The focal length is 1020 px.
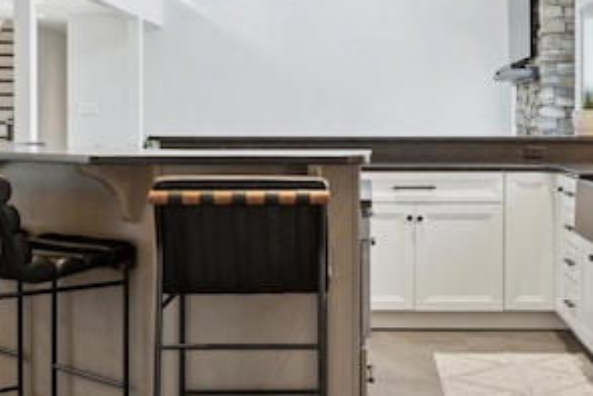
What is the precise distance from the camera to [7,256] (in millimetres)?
3119

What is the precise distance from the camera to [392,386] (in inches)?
175

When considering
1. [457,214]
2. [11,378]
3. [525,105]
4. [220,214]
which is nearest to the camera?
[220,214]

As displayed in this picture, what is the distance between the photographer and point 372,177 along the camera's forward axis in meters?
5.58

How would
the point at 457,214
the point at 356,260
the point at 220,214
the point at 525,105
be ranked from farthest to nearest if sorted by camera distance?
the point at 525,105, the point at 457,214, the point at 356,260, the point at 220,214

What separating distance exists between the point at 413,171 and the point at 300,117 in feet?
16.7

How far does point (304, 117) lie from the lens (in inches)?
415

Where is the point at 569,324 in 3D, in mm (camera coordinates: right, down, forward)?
(1345, 623, 5002)

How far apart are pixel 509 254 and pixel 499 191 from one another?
1.11 ft

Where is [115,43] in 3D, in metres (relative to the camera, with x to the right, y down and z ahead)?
(-1.86, -1.60, 10.63)

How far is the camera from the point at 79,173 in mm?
3549

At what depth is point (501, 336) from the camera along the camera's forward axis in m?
5.44

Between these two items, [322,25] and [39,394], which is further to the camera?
[322,25]

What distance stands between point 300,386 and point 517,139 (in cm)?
306

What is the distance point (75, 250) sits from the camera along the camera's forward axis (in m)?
3.26

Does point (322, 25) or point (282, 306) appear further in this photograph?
point (322, 25)

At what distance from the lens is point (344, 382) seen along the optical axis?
3.30 meters

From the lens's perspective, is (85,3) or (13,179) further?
(85,3)

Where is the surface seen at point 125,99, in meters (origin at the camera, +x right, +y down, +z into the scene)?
(-1.75, -1.02, 10.62)

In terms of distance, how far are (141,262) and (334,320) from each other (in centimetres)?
65

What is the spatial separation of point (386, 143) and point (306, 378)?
2.95 m

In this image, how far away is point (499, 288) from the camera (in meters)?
5.50

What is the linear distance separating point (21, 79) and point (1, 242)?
475 cm
